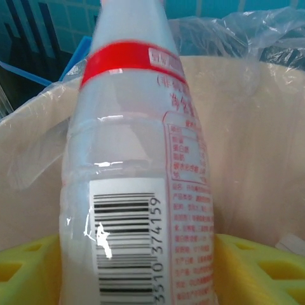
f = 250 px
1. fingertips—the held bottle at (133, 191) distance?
Around 0.034 m
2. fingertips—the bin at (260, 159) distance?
Around 0.155 m
